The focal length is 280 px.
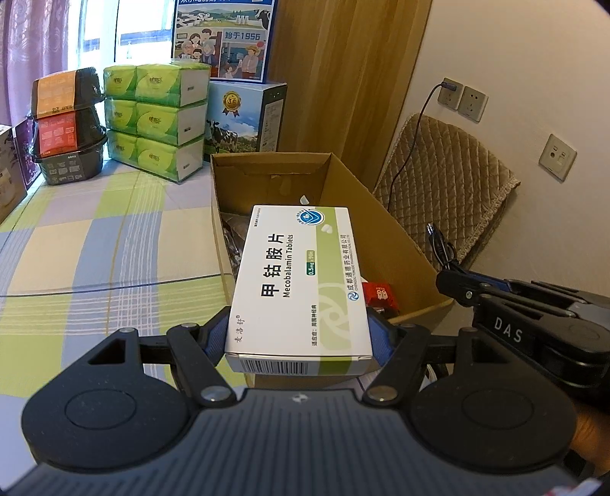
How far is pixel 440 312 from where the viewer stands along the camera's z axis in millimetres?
269

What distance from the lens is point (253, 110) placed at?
21.57 inches

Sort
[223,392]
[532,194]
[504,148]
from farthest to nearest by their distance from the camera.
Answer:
[504,148]
[532,194]
[223,392]

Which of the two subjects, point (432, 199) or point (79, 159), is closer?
point (79, 159)

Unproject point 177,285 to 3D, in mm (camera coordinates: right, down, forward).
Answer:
(-176, 61, 383)

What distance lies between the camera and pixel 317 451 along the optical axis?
44 mm

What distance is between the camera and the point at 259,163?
452mm

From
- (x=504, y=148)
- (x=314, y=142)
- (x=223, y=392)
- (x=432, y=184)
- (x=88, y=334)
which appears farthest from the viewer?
(x=314, y=142)

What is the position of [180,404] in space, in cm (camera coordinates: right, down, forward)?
(-2.7, 3.6, 5.3)

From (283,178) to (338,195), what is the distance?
0.331 ft

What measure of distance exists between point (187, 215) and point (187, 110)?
8.39 inches

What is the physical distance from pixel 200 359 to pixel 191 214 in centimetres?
47.0

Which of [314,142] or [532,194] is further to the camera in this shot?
[314,142]

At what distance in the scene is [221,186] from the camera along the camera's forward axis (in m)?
0.456

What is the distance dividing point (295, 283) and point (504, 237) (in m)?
0.732

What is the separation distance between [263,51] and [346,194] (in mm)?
368

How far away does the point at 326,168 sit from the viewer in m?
0.505

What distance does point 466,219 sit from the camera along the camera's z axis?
25.97 inches

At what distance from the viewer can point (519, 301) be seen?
11.9 cm

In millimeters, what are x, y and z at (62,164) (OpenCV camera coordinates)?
(-539, -179, 463)

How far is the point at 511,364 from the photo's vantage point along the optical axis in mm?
60

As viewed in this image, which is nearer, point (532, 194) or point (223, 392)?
point (223, 392)

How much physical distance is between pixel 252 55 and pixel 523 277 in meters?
0.855
